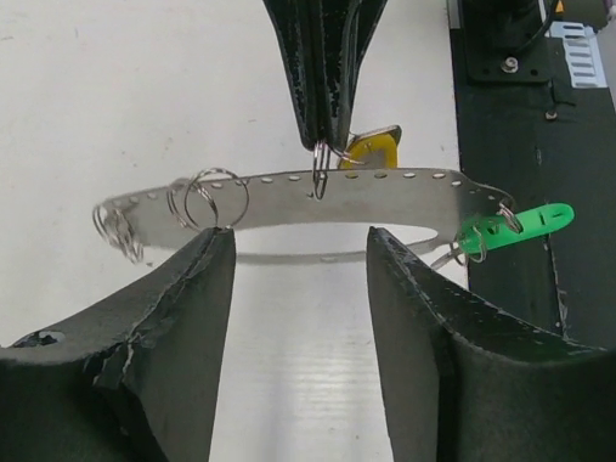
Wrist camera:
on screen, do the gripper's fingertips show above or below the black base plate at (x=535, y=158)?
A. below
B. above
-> A
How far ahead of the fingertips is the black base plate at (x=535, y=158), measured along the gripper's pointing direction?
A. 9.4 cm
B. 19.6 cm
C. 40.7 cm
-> B
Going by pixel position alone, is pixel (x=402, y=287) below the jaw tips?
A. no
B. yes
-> B
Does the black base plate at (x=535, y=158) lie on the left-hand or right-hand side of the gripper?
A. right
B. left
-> A
